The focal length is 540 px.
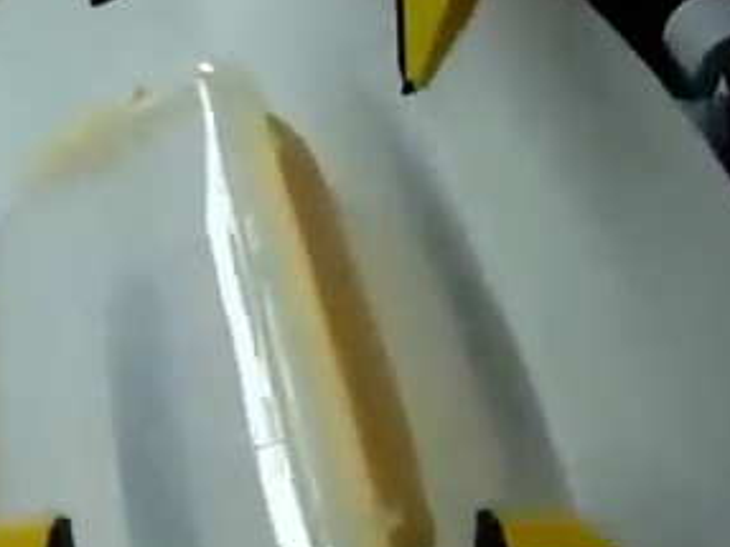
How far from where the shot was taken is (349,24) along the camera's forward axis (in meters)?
0.262

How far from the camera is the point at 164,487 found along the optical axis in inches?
8.03

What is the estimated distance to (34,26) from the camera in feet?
1.410

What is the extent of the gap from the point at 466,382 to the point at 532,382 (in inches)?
0.92

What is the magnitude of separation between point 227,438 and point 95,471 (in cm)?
7.8

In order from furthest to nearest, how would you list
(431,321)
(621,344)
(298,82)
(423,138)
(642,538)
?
(298,82)
(423,138)
(431,321)
(621,344)
(642,538)

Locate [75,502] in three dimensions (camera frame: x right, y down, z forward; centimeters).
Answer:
(-13.6, 11.3, 21.6)

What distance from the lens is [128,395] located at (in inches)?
8.92

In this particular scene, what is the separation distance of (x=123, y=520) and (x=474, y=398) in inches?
6.33

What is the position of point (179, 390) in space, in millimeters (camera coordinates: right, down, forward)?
(-79, 51, 218)

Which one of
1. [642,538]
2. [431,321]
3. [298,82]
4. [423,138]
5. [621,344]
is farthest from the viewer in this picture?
[298,82]

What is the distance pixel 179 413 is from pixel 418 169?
0.144 m

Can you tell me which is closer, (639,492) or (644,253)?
(639,492)

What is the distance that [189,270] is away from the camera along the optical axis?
0.240 m

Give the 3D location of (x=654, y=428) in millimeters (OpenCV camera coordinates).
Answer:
(98, 50, 154)

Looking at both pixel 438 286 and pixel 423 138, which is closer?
pixel 438 286

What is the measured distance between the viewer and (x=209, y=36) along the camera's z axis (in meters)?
0.300

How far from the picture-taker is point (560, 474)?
16.0 cm

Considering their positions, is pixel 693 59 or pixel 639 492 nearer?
pixel 639 492

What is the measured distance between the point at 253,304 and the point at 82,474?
0.122 metres

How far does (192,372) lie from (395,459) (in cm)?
9.7

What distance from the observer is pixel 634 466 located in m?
0.152

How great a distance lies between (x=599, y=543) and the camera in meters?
0.088
